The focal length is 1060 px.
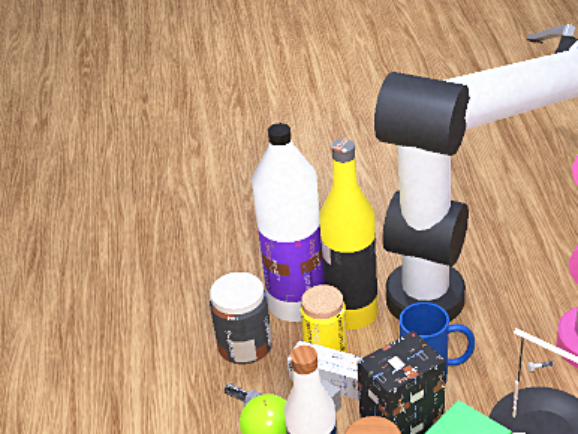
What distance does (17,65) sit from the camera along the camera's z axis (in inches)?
85.92

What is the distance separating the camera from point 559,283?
1.570 meters

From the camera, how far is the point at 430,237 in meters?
1.426

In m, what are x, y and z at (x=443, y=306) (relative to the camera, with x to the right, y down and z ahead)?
(0.223, 0.128, 1.504)

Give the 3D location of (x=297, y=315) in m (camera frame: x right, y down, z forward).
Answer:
(0.012, 0.144, 1.544)

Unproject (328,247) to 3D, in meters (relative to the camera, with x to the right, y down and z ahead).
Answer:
(0.055, 0.042, 1.447)

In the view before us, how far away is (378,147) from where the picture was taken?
6.152 ft

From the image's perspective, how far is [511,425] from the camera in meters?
1.362

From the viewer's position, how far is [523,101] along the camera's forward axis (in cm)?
142.3

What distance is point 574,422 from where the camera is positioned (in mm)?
1354

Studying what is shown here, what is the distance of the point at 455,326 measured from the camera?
4.536 ft

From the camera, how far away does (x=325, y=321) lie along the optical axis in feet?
4.678
